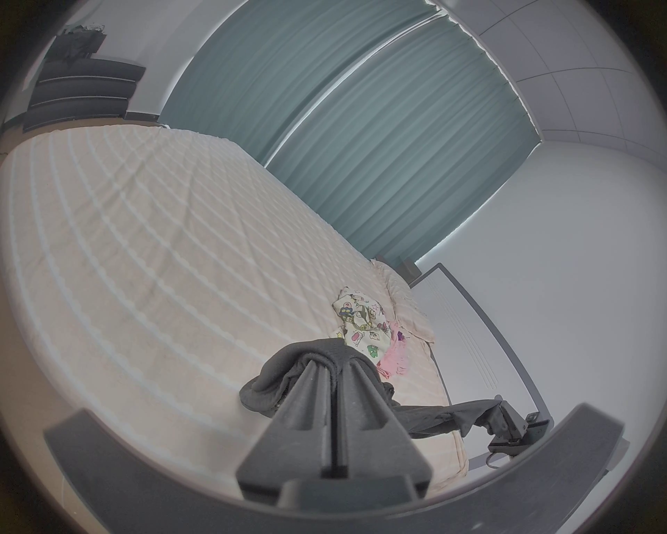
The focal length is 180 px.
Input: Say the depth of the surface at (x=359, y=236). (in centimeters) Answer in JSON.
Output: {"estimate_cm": 179.5}
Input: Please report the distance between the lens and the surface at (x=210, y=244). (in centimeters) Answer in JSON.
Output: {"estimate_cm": 41.4}
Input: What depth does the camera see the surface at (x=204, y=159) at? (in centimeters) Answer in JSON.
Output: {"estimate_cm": 64.2}
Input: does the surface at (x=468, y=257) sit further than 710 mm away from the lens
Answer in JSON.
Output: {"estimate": true}
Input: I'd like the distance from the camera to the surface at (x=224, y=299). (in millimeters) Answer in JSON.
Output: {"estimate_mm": 352}
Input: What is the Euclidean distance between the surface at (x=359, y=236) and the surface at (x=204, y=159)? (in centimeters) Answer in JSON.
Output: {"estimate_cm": 144.6}
